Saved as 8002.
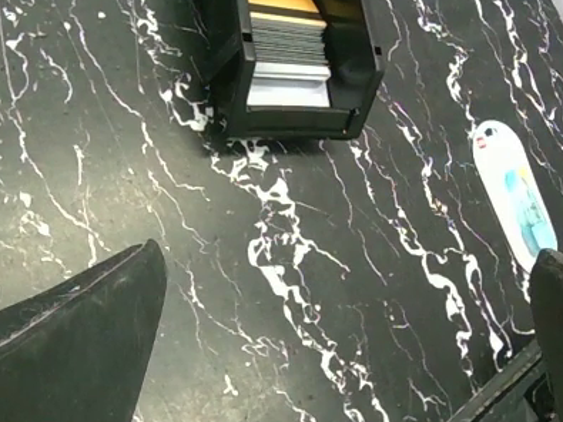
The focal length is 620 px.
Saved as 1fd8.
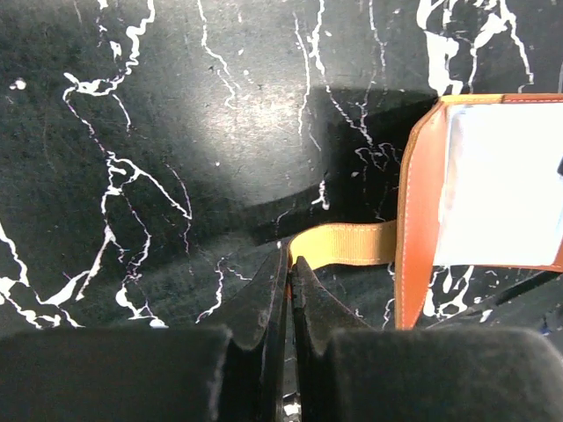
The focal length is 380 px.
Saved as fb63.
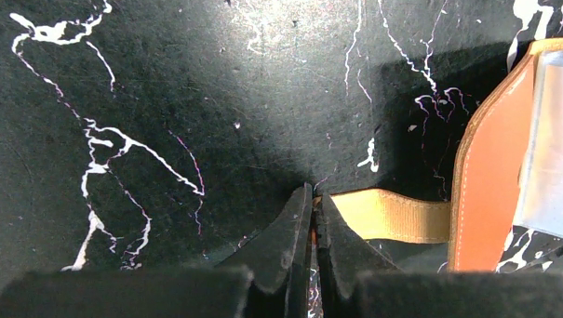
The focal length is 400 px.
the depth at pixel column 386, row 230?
6.5 inches
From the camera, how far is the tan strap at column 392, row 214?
6.4 inches
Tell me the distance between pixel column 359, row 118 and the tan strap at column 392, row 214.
1.8 inches
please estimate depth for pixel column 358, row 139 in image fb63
5.7 inches
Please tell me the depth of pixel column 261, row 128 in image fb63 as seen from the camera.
5.1 inches
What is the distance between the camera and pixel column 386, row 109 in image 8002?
22.4 inches
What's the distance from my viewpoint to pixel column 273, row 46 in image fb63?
4.6 inches
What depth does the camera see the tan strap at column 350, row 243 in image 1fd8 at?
7.1 inches
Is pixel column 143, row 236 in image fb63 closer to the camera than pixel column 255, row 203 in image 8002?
Yes
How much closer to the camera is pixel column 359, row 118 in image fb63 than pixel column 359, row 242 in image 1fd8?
1.6 inches
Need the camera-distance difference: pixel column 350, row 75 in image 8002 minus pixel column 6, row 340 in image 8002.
16.1 inches
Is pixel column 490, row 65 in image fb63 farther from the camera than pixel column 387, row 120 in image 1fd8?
No
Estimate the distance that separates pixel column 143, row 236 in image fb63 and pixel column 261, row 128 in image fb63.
2.1 inches
